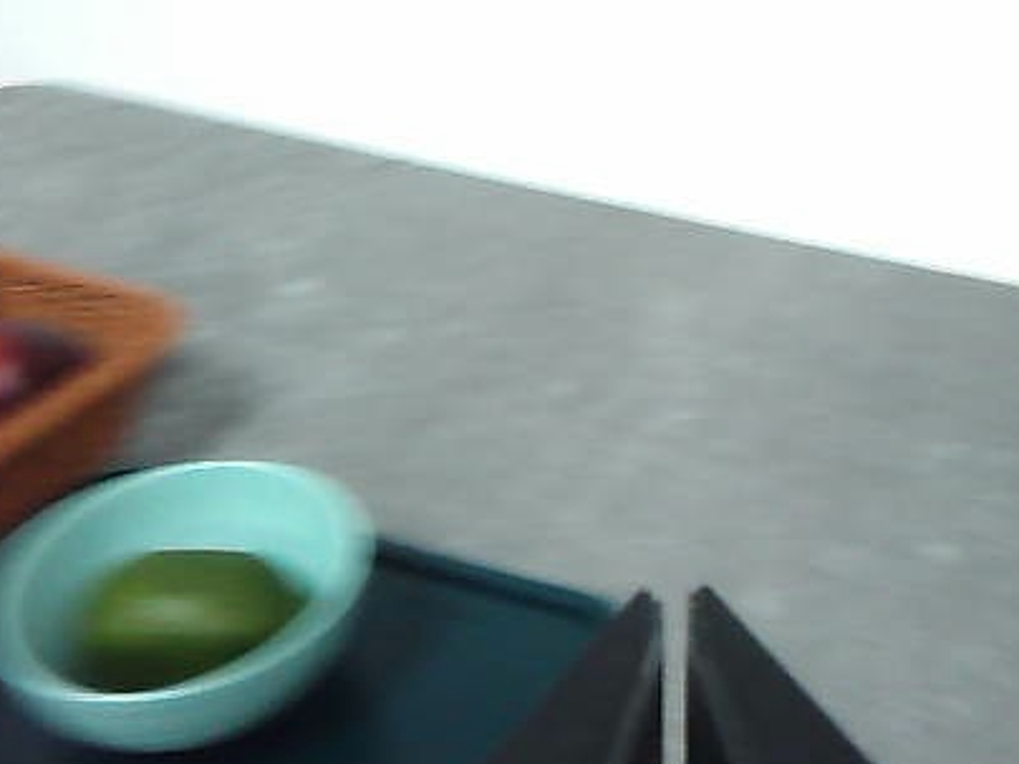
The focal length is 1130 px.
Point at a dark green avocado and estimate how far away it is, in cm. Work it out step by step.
Location: (187, 611)
Edges: (69, 659), (276, 572)
Apparent size = √((276 - 69)² + (659 - 572)²) = 225 px
Physical size ≈ 7.9 cm
Depth = focal length · physical size / apparent size = 1130 · 7.9 / 225 = 39.7 cm
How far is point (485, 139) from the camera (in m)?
0.81
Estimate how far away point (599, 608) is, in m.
0.47
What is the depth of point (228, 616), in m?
0.40
